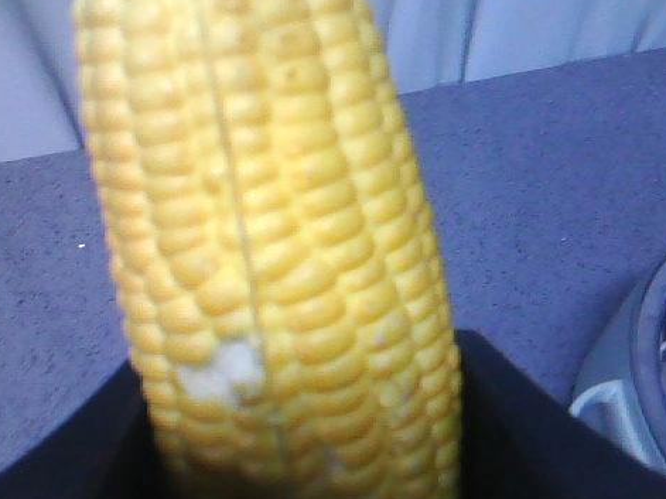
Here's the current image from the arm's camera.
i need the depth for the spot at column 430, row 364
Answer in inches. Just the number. 3.8
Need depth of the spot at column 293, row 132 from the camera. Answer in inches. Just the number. 3.2
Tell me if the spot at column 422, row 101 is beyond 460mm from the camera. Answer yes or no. yes
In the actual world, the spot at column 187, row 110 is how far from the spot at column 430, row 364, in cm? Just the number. 4.6
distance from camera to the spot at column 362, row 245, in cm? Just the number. 8.9
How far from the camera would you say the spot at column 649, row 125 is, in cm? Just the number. 64.3
